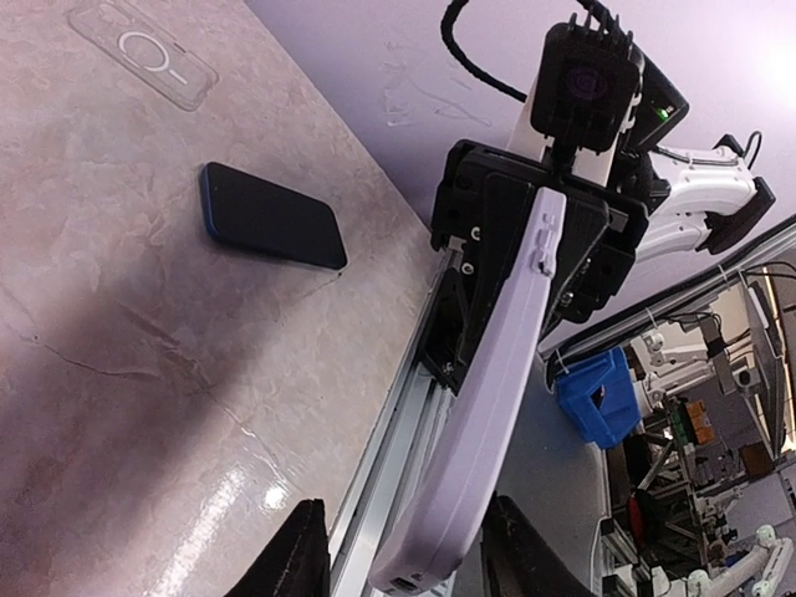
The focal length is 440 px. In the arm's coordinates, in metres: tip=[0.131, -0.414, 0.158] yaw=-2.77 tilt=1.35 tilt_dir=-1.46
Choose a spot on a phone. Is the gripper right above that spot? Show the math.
Phone: pixel (253, 214)
Spot straight below the gripper: (164, 554)
Error right in the image ≈ -0.013 m, after correcting for the viewing angle (in raw pixels, the point is right of the landing spot)
Error up in the image ≈ 0.241 m
Image right, in the arm's axes = (cos(yaw), sin(yaw)) = (cos(-2.77), sin(-2.77)) = (-0.932, -0.363)
Image up, in the arm's axes = (-sin(yaw), cos(yaw)) = (0.363, -0.932)
Move = error right · image right + error up · image up = -0.013 · (-0.932, -0.363) + 0.241 · (0.363, -0.932) = (0.100, -0.220) m
Target = tip + move = (0.131, -0.414) + (0.100, -0.220) = (0.231, -0.634) m
Length of the move = √(0.100² + (-0.220)²) = 0.242 m
Lined up (within 0.02 m)? 0.242 ≥ 0.02, so no
